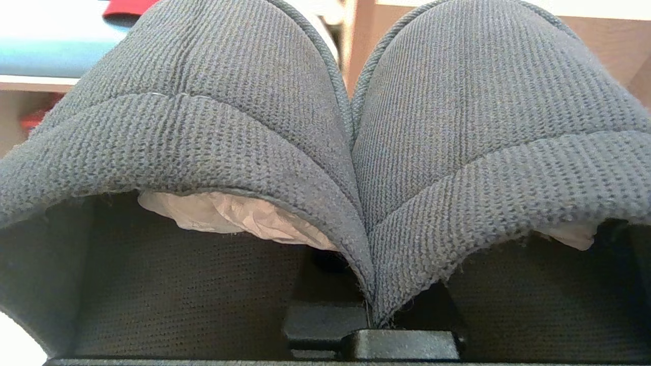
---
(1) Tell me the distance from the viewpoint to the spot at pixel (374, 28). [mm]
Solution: Approx. 667 mm.
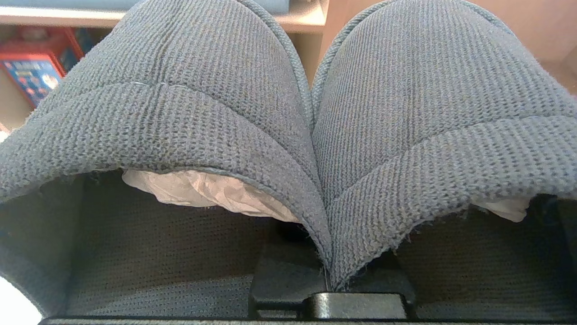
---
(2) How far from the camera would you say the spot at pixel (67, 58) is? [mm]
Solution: Approx. 727 mm.
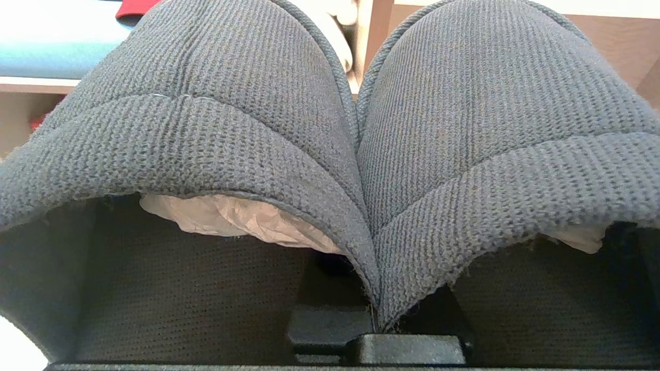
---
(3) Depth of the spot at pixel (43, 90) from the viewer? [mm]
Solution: Approx. 649 mm.
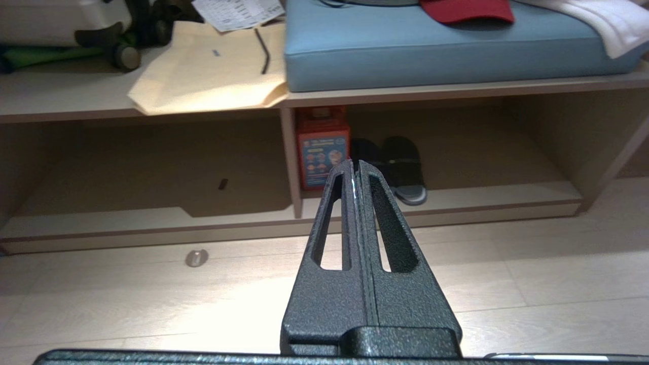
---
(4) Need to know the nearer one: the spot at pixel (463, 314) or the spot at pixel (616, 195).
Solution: The spot at pixel (463, 314).
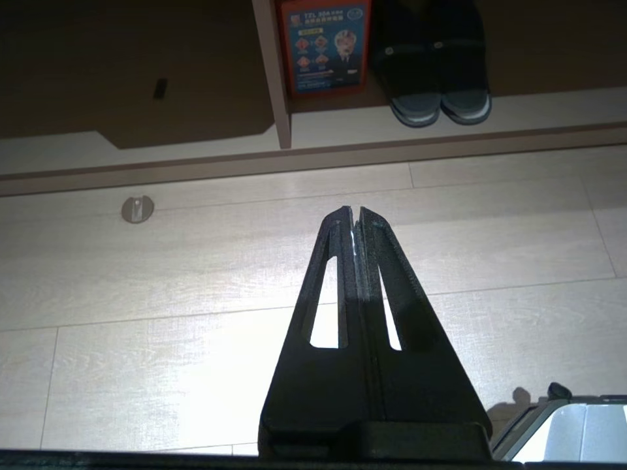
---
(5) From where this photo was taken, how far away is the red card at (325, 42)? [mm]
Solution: Approx. 657 mm.
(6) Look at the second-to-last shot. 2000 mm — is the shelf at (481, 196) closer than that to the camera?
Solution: Yes.
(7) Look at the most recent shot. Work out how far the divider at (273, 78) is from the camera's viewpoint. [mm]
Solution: Approx. 572 mm.
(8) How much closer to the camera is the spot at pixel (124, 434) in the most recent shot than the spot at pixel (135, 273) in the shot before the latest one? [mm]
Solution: 224 mm.
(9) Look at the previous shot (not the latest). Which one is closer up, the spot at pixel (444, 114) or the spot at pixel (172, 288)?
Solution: The spot at pixel (172, 288).
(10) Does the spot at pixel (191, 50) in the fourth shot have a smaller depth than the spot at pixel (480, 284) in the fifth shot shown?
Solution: No.
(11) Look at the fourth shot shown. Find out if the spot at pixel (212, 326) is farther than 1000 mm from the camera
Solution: No.
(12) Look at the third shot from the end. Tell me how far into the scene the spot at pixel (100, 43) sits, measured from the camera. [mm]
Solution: Approx. 609 mm.
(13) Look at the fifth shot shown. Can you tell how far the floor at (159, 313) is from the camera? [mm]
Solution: Approx. 694 mm.
